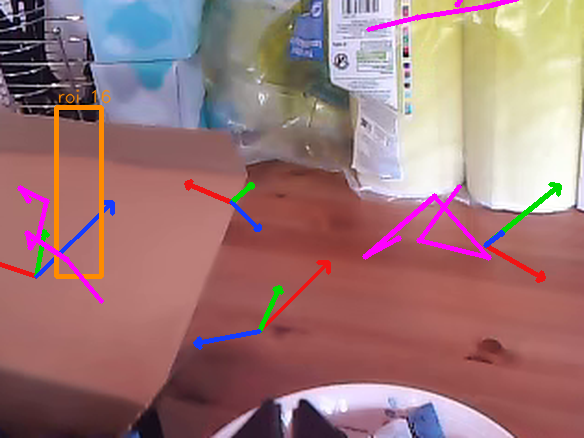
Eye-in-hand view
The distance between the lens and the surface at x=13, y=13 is 909 mm.
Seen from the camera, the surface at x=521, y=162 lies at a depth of 691 mm.
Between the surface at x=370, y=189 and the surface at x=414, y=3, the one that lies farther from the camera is the surface at x=370, y=189.
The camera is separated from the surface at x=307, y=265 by 680 mm.
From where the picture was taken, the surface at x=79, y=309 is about 459 mm away.
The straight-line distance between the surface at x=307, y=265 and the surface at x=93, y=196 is 229 mm.
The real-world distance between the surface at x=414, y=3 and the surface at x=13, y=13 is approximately 472 mm.
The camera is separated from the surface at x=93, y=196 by 499 mm.
